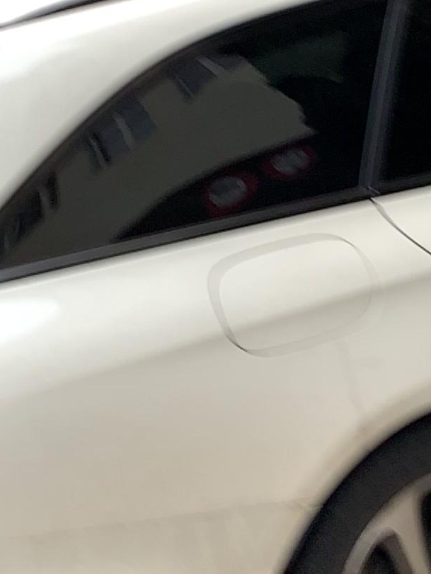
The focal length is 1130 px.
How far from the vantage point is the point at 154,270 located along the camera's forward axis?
1.71 m

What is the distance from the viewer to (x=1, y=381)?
1582 mm

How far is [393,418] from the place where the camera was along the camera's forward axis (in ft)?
5.86

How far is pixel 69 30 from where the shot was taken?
1.79 meters

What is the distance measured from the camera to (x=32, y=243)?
170cm

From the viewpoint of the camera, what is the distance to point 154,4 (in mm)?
1866

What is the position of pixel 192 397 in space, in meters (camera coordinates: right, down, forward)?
(-0.03, 0.16, 1.67)

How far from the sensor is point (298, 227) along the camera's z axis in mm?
1798

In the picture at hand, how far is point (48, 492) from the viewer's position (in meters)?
1.60

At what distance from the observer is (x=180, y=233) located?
69.2 inches
